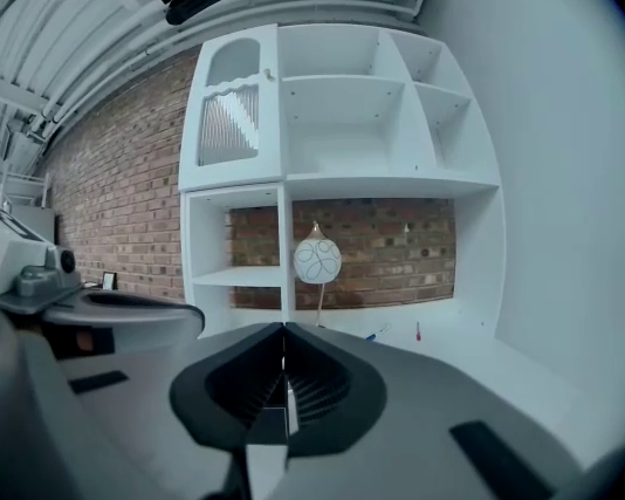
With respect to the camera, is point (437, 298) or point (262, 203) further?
point (437, 298)

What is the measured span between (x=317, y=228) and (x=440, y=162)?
0.64 meters

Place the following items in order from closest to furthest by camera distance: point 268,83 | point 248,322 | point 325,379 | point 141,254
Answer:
1. point 325,379
2. point 268,83
3. point 248,322
4. point 141,254

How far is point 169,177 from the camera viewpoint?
0.69 meters

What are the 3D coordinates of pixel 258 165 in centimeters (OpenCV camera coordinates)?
(-12.9, -20.5, 38.6)

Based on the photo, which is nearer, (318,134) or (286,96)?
(286,96)

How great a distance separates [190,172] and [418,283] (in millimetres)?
957

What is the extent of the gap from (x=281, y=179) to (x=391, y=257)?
567 mm

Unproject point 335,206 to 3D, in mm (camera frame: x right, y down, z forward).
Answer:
(96, -178, 718)

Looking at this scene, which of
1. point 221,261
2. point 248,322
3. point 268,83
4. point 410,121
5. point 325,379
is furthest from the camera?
point 248,322

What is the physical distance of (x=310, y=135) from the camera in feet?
2.06

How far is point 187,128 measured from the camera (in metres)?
0.37

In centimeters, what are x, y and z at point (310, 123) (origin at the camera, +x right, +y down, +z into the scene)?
(0.6, -50.6, 61.4)

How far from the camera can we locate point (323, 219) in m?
0.72

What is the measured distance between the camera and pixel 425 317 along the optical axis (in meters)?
0.68

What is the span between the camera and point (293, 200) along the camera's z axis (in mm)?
712

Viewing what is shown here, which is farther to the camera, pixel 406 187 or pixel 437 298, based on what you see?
pixel 437 298

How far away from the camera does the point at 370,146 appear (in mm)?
634

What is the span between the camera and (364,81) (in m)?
0.40

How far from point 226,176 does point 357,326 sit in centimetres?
68.7

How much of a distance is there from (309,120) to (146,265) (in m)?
1.10

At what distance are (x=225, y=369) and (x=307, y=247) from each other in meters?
0.40

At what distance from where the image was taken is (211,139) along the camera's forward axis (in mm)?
387
